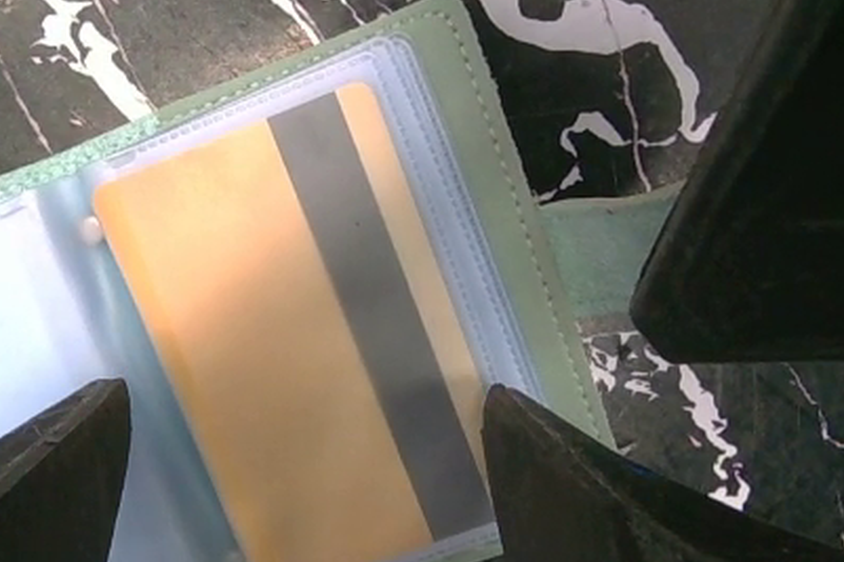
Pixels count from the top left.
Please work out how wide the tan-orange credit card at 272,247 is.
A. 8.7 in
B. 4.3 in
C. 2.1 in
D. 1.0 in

C

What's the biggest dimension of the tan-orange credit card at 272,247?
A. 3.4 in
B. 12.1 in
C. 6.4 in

A

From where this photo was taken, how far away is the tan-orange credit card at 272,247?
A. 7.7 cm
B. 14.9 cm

B

